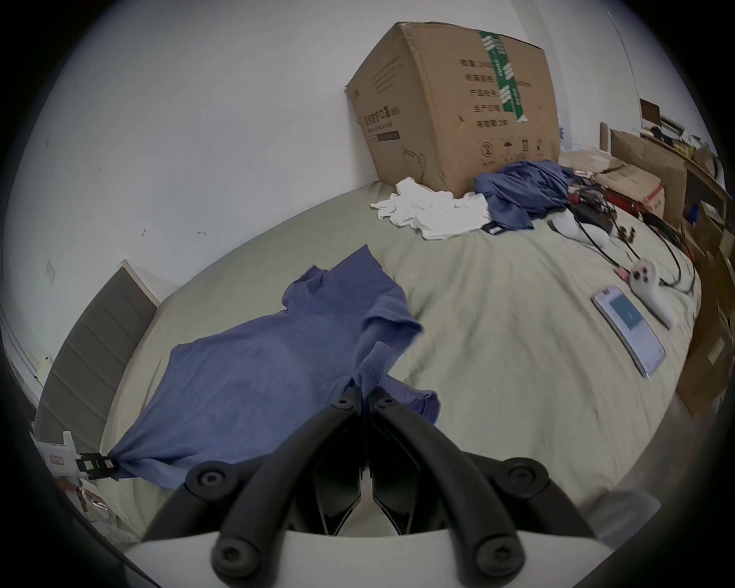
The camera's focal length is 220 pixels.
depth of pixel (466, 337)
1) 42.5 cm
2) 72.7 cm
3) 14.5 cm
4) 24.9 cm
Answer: 4) 24.9 cm
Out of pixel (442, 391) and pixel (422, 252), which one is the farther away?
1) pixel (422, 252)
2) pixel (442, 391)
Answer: 1) pixel (422, 252)
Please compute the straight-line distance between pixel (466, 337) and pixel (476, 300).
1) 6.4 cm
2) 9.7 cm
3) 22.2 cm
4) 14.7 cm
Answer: 1) 6.4 cm
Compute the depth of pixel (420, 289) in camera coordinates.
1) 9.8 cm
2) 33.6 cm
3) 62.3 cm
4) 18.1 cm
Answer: 2) 33.6 cm
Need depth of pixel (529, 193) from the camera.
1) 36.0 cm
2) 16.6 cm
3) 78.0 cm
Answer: 1) 36.0 cm
